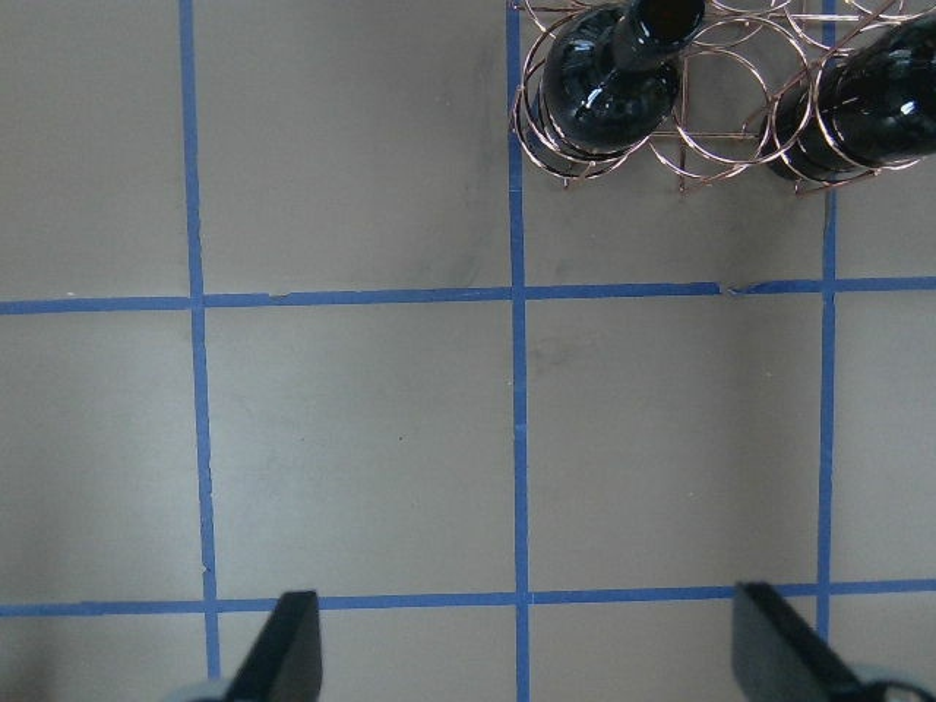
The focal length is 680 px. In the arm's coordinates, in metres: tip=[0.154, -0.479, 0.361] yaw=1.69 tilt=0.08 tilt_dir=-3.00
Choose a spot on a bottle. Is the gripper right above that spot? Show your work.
Bottle: at (875, 106)
Spot straight below the gripper: (489, 419)
Offset right in the image ≈ 0.205 m
Offset up in the image ≈ 0.183 m
Image right, in the arm's axes = (cos(yaw), sin(yaw)) = (cos(1.69), sin(1.69)) = (-0.119, 0.993)
Image up, in the arm's axes = (-sin(yaw), cos(yaw)) = (-0.993, -0.119)
Move = offset right × image right + offset up × image up = 0.205 × (-0.119, 0.993) + 0.183 × (-0.993, -0.119) = (-0.206, 0.182) m
Goal = tip + move = (0.154, -0.479) + (-0.206, 0.182) = (-0.052, -0.297) m
Distance to move = √((-0.206)² + 0.182²) = 0.275 m
Lined up (within 0.02 m)? 0.275 ≥ 0.02, so no
